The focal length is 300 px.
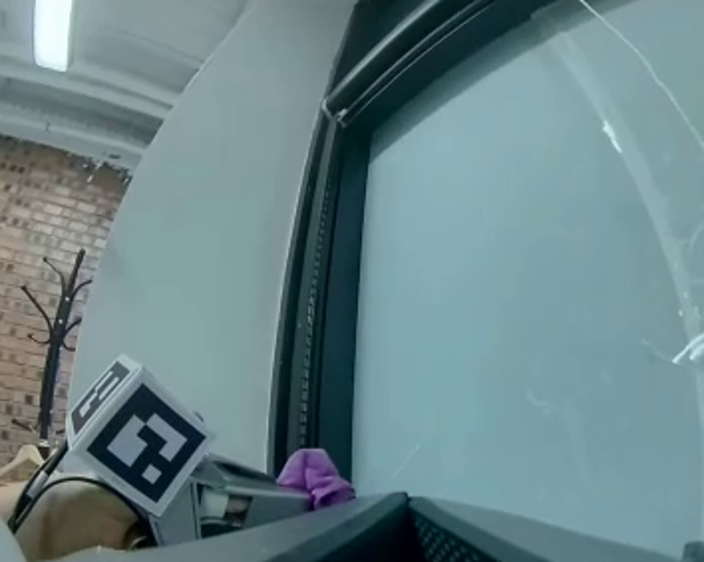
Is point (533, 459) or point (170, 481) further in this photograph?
point (533, 459)

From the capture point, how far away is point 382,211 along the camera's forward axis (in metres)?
0.503

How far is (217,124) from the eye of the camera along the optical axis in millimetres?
552

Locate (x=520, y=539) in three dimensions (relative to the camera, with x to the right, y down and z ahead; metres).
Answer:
(0.042, 0.065, 0.050)

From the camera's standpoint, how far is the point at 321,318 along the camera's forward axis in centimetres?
43.4

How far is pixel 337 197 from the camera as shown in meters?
0.526

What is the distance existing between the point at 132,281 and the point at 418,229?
1.333ft

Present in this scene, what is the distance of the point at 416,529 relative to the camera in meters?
0.076

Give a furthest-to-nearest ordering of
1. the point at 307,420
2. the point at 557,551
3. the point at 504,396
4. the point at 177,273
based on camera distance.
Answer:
the point at 177,273 > the point at 307,420 > the point at 504,396 > the point at 557,551

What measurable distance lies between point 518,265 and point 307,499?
0.295 m

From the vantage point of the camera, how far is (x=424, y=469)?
0.271 metres

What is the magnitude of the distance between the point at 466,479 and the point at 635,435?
15.8cm

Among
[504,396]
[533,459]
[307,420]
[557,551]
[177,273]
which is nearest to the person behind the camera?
[557,551]

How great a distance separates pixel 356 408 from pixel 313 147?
509 mm

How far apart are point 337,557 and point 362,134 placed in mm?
675

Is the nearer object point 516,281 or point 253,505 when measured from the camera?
point 253,505

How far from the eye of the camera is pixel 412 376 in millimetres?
335

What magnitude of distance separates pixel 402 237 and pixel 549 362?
0.907ft

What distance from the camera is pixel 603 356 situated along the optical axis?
6.97 inches

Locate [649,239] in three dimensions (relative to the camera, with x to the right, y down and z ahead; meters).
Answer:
(0.232, -0.048, 0.175)

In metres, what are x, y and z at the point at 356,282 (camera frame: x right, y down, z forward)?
(0.008, 0.003, 0.489)

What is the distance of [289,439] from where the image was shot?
35.6 centimetres

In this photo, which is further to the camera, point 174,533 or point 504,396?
point 504,396
